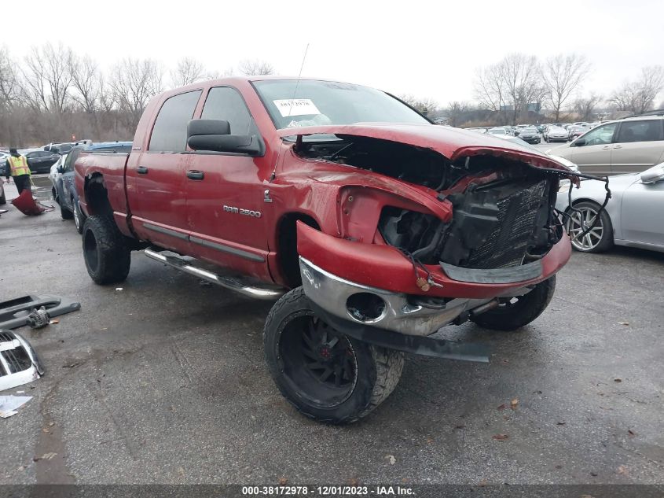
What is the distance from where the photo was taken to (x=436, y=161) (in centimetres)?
271

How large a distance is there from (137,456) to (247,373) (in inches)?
40.4

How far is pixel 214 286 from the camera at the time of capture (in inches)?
224

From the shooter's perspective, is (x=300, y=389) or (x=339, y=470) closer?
(x=339, y=470)

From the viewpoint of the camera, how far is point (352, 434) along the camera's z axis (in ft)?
9.25

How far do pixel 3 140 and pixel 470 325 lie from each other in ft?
198

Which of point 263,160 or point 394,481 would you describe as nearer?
point 394,481

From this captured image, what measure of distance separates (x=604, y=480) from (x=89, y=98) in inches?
2826

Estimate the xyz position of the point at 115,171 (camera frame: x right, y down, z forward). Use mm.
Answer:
(-2224, -790, 5188)

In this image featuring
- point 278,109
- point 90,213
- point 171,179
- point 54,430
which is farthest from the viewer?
point 90,213

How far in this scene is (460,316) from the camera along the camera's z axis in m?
2.85

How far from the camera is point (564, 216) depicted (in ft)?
10.6

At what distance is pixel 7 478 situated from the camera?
2502mm

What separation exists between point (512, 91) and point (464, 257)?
85001 mm

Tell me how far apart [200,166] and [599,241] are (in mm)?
5116

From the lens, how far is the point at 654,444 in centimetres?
263

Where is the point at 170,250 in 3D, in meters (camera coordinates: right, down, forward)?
(-1.53, 0.01, 4.80)

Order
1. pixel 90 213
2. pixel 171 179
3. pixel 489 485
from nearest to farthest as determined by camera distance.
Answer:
pixel 489 485
pixel 171 179
pixel 90 213

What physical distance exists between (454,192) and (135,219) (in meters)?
3.58

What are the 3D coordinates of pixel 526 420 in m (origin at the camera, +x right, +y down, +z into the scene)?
(1.11, 0.98, 2.90)

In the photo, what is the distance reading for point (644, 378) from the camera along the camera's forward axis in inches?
130

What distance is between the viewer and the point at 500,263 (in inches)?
107

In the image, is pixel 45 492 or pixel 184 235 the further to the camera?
pixel 184 235
